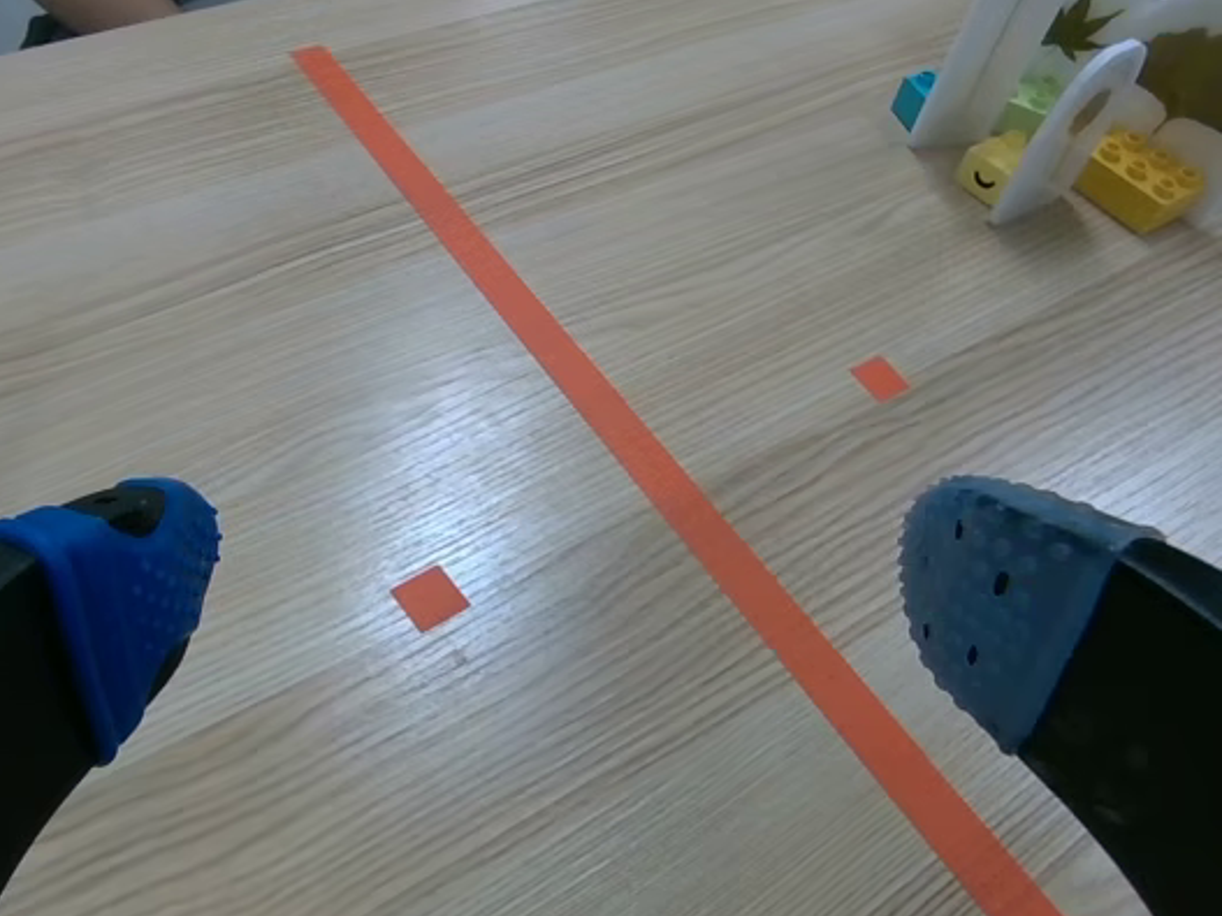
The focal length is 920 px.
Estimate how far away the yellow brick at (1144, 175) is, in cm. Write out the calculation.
Physical size ≈ 3.7 cm
Endpoints: (1115, 219), (1160, 152)
Size in pixels = √((1160 − 1115)² + (219 − 152)²) = 81 px
Distance from the camera = focal length × physical size / size in pixels = 920 × 3.7 / 81 = 42.0 cm
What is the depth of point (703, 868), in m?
0.266
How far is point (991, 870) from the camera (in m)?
0.270
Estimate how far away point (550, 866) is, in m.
0.264
